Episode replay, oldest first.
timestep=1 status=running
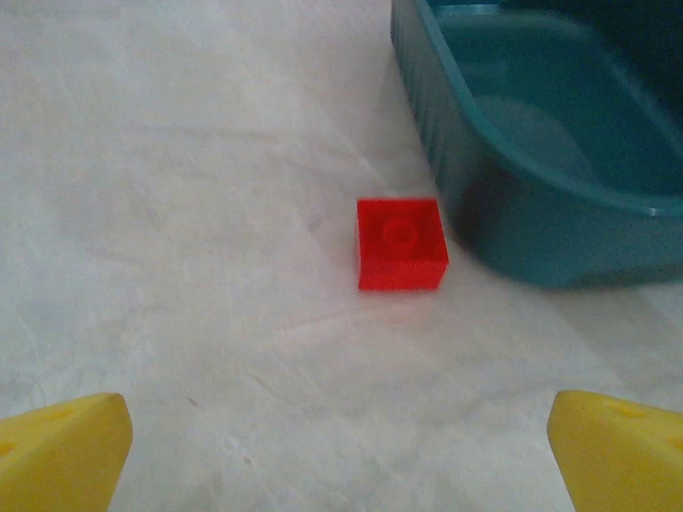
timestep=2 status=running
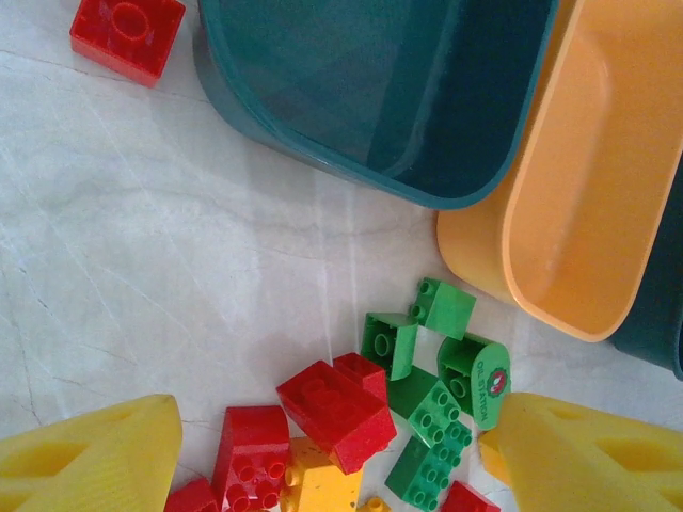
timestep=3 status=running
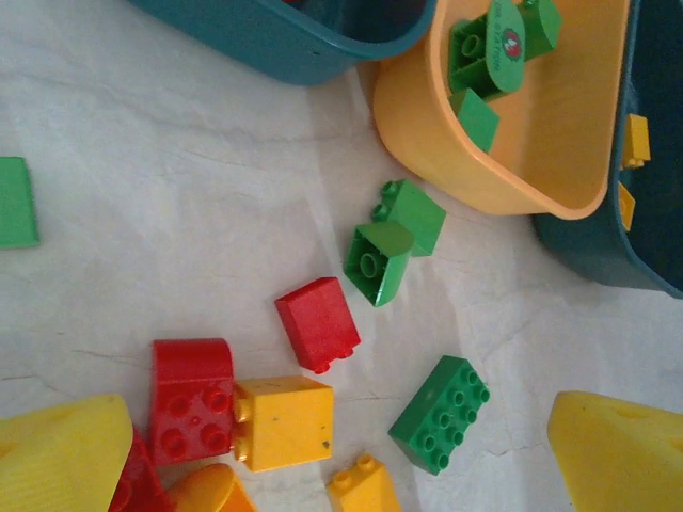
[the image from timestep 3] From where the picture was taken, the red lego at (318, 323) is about 0.209 meters away.
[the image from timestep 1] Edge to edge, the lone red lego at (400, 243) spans 0.033 meters.
